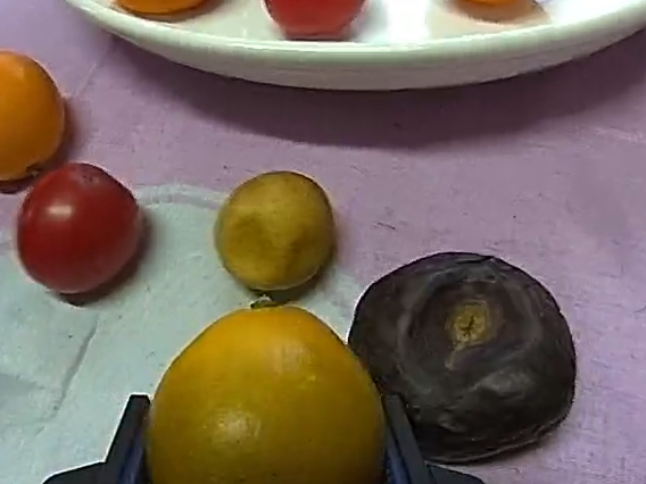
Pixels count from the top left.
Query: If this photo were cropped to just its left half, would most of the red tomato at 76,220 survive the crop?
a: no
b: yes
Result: b
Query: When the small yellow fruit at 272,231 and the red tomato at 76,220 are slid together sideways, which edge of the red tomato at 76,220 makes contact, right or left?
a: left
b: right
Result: b
